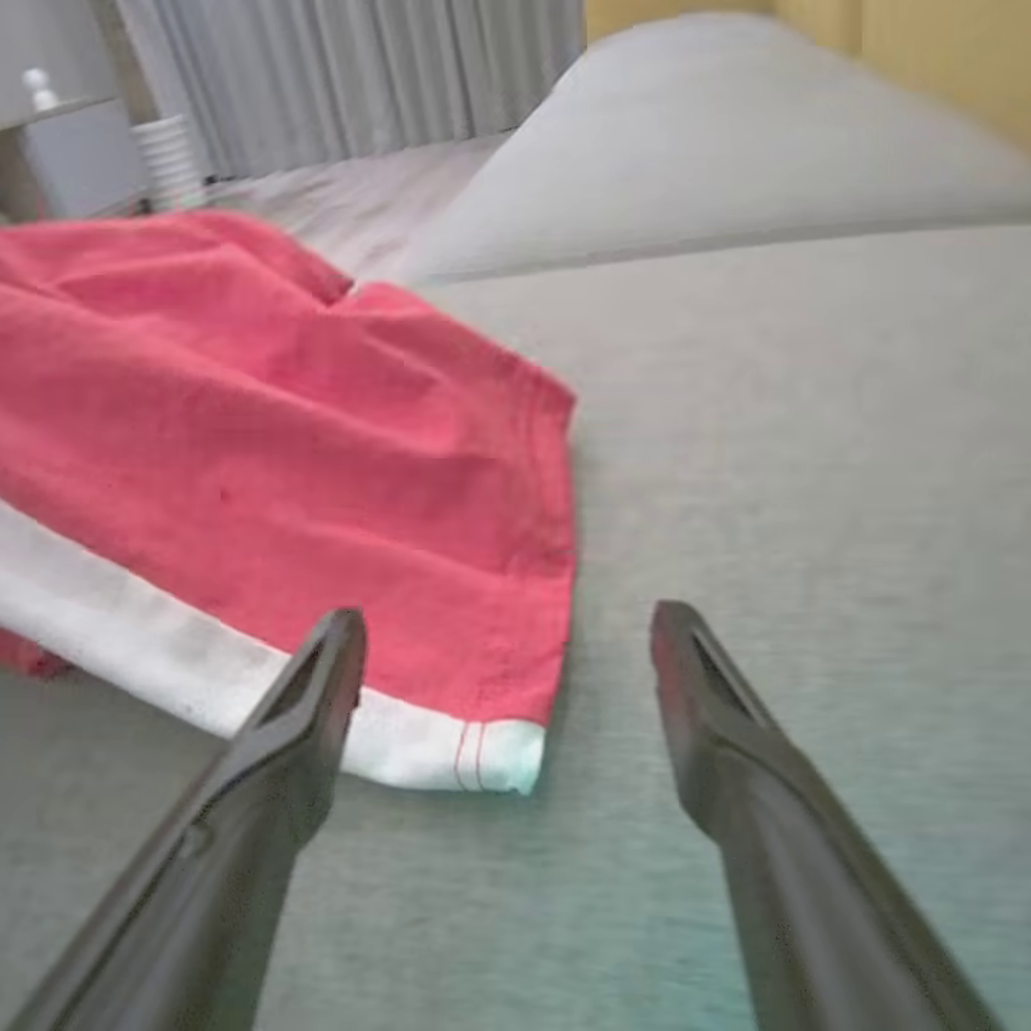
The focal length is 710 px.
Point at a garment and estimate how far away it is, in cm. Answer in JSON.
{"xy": [72, 441], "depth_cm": 18.4}
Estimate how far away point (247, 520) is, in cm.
18.5
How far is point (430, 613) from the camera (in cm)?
17.6
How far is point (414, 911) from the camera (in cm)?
14.5
